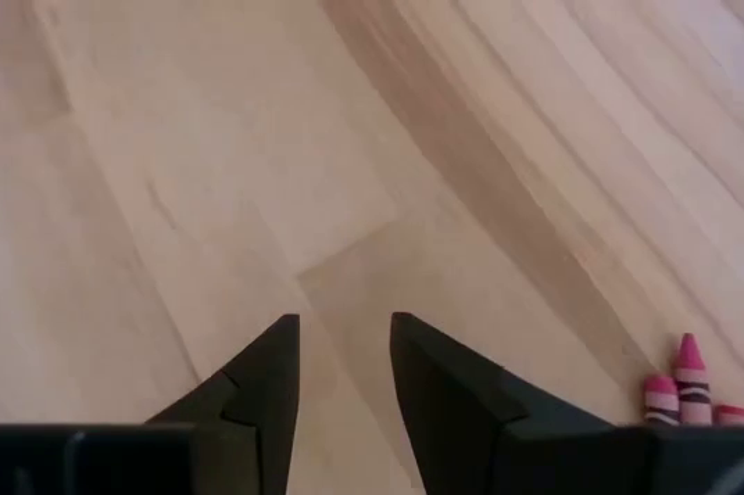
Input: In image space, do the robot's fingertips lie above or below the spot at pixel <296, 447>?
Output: above
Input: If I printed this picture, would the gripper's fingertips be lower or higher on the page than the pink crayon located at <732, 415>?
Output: higher
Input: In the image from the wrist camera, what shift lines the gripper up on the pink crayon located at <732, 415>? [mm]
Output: right by 127 millimetres / down by 45 millimetres
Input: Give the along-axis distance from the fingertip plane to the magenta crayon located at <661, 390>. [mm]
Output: approximately 25 millimetres
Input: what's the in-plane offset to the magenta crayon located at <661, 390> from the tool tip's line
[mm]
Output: right by 105 millimetres / down by 38 millimetres
